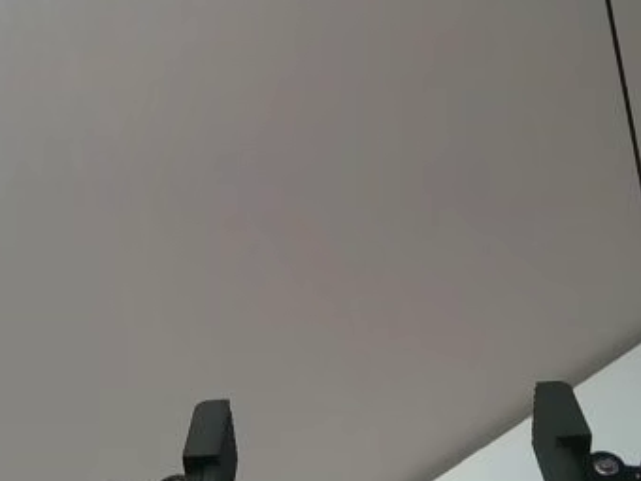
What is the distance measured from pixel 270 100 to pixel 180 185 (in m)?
0.066

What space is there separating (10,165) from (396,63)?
21.4 centimetres

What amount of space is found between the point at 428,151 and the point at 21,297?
23.9 centimetres

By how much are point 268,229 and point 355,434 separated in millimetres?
147

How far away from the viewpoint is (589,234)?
51.4cm

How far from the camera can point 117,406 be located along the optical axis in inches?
15.93

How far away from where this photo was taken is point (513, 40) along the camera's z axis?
45.1cm

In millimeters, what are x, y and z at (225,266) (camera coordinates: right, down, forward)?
(-52, 14, 410)

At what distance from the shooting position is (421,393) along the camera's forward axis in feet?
1.587

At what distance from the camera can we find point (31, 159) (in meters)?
0.357

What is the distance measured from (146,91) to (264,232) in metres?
0.101

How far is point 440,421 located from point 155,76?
28.6 cm

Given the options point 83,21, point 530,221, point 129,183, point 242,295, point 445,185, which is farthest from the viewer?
point 530,221

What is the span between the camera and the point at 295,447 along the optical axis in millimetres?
454

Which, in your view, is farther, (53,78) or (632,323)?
(632,323)

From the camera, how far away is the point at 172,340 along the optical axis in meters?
0.408

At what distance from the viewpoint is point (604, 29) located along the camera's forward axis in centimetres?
47.9

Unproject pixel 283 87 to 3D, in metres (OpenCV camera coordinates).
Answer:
(-0.020, -0.083, 0.398)

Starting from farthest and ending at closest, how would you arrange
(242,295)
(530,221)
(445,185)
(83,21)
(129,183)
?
(530,221)
(445,185)
(242,295)
(129,183)
(83,21)

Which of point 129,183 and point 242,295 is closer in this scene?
point 129,183

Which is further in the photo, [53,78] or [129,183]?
[129,183]

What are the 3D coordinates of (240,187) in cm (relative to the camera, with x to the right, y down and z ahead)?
(-4.3, -2.9, 40.2)

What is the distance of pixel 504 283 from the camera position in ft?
1.617
